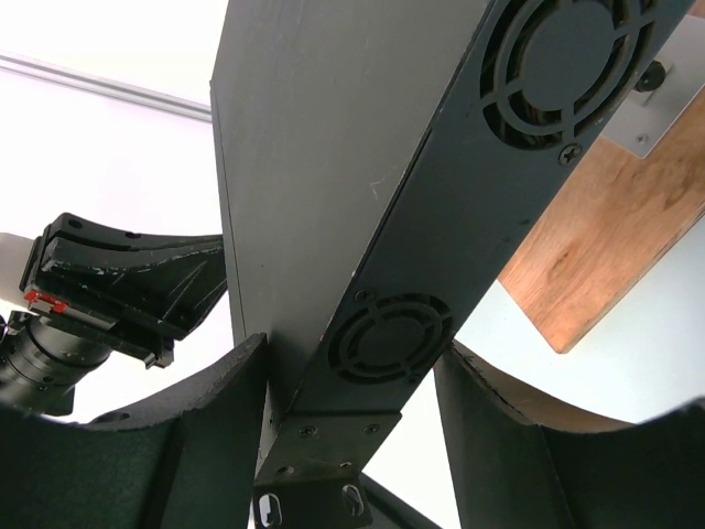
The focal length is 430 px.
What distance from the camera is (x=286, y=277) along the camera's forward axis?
146 mm

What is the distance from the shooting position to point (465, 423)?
0.338 feet

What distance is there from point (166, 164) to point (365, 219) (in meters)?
0.965

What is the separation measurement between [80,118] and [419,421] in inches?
34.34

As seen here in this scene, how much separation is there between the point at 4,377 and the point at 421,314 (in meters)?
0.299

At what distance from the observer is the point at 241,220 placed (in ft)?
0.712

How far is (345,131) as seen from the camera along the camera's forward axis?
0.392 ft

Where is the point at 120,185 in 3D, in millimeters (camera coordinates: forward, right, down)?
(902, -500, -172)

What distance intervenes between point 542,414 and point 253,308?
0.126 m

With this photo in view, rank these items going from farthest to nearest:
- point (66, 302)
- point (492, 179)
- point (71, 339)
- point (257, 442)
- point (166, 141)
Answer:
point (166, 141)
point (71, 339)
point (66, 302)
point (257, 442)
point (492, 179)

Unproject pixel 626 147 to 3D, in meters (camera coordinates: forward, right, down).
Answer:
(0.360, 0.227, -0.101)

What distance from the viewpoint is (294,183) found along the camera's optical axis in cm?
15.2

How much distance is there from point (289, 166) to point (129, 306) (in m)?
0.171

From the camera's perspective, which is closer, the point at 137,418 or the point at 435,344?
the point at 137,418

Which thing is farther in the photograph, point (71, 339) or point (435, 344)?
point (71, 339)

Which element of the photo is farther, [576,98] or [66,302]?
[66,302]

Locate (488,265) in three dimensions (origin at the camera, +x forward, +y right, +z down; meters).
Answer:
(0.115, 0.035, -0.001)

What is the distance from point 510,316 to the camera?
46.0 cm

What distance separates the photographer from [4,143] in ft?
2.666

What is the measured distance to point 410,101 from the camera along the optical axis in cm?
9.1

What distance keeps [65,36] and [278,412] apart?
3.235ft

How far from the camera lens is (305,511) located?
0.151m

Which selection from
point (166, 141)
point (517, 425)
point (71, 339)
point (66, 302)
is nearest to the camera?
point (517, 425)
